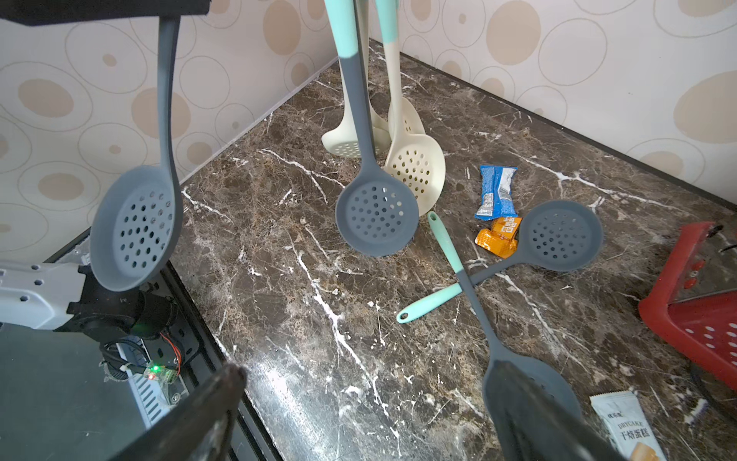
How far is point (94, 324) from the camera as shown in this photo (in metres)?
0.343

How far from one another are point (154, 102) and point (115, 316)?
16.03 inches

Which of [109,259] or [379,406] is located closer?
[109,259]

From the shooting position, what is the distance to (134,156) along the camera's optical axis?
557 mm

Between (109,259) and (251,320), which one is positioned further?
(251,320)

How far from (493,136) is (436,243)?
254 millimetres

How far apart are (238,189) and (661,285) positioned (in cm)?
72.0

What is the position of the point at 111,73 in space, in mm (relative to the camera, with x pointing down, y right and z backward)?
(-261, -464, -464)

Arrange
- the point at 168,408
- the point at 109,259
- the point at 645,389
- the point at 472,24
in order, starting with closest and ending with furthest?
the point at 109,259
the point at 645,389
the point at 168,408
the point at 472,24

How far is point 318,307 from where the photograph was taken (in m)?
0.425

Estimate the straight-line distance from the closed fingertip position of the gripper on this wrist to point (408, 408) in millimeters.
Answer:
314

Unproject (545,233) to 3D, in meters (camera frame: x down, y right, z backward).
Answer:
(0.007, 0.283, -0.408)

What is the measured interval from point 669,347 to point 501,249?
22.8 centimetres

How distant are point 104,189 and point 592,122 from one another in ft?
3.310

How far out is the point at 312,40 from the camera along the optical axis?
0.701 m

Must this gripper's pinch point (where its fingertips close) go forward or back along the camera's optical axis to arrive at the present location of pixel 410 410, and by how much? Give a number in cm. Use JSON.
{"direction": "forward", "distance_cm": 25.3}

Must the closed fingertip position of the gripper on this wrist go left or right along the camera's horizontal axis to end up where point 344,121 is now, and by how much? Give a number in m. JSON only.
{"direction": "left", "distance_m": 0.029}

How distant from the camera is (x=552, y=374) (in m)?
0.324

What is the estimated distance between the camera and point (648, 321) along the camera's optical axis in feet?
1.109

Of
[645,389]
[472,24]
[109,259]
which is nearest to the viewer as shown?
[109,259]

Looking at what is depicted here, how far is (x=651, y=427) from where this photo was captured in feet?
1.009

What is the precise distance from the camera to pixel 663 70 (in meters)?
0.391

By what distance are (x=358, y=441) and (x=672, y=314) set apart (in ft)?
1.391

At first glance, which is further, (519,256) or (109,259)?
(519,256)

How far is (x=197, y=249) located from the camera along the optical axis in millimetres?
508

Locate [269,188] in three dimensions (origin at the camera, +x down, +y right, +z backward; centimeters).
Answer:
(-8.1, -20.9, -54.8)

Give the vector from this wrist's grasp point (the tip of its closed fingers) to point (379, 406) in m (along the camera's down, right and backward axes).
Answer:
(0.178, 0.017, -0.260)
